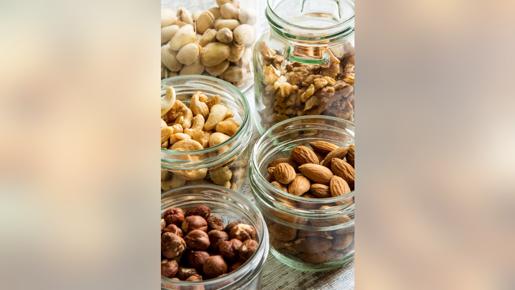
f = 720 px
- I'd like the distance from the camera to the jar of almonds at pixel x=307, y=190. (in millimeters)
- 452 millimeters
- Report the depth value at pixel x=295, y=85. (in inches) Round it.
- 19 inches
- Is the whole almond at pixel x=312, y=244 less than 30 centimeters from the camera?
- No
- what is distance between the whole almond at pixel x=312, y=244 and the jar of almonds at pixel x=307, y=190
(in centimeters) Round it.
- 3 centimeters
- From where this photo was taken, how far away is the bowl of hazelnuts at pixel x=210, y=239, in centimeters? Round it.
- 42 centimeters
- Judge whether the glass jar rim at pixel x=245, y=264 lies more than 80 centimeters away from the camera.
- No
